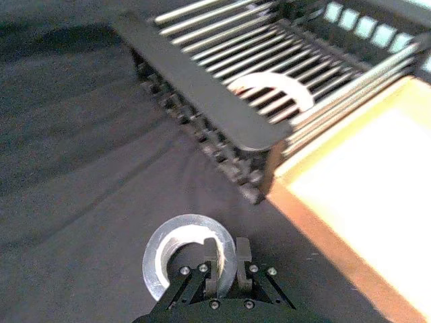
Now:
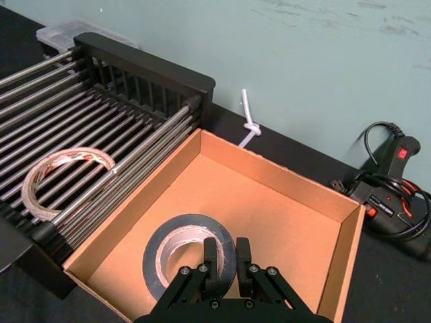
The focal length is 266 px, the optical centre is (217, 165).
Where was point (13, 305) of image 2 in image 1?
[212, 196]
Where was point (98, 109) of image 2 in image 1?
[280, 45]
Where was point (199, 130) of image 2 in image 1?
[408, 78]
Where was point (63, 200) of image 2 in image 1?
hidden
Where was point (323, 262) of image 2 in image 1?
out of view
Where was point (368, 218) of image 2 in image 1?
out of view
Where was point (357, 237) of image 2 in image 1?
out of view
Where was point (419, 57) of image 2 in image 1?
out of view
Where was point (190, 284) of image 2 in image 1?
on the gripper
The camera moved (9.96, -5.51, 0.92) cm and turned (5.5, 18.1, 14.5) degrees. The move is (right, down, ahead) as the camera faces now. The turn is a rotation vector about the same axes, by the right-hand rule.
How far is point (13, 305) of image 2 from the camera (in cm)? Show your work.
Match in image 1: (212, 196)
Lens distortion: small
Corrected for the turn = (212, 196) rotated by (-5.5, -18.1, -14.5) degrees = (137, 236)
Parallax in x = 137 - 13 = 124 px
Pixels from centre = 137 - 217 = -80 px
Depth = (focal length × move right - pixels from centre × move ahead) / parallax = (266 × 9.96 - (-80) × 0.92) / 124 = (2649.36 - (-73.6)) / 124 = 2722.96 / 124 = 22.0 cm
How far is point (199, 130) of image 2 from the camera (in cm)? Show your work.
Match in image 1: (408, 78)
Lens distortion: small
Corrected for the turn = (408, 78) rotated by (-5.5, -18.1, -14.5) degrees = (279, 87)
Parallax in x = 279 - 199 = 80 px
Pixels from centre = 279 - 217 = 62 px
Depth = (focal length × move right - pixels from centre × move ahead) / parallax = (266 × 9.96 - 62 × 0.92) / 80 = (2649.36 - 57.04) / 80 = 2592.32 / 80 = 32.4 cm
